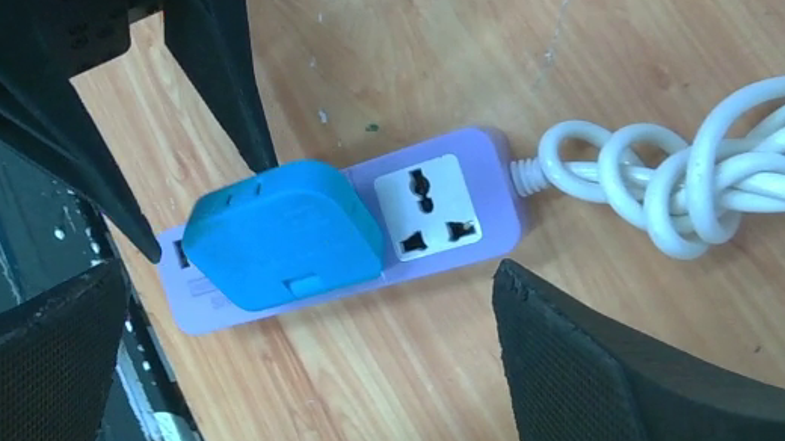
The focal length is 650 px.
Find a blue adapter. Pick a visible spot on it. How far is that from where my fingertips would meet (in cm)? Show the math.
Where the fingertips would meet: at (309, 273), depth ≈ 14.9 cm
Blue adapter: at (281, 240), depth ≈ 23.1 cm
Ahead = object depth - fingertip depth = 23.1 - 14.9 = 8.2 cm
Right of the fingertips ≈ -1.3 cm
Down from the fingertips ≈ -0.1 cm
Distance = √(ahead² + right² + down²) = √(8.2² + (-1.3)² + (-0.1)²) = 8.3 cm
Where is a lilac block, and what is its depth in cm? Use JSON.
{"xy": [206, 313], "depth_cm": 28.6}
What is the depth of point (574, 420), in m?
0.097
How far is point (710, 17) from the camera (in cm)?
23.6
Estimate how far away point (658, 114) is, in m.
0.243
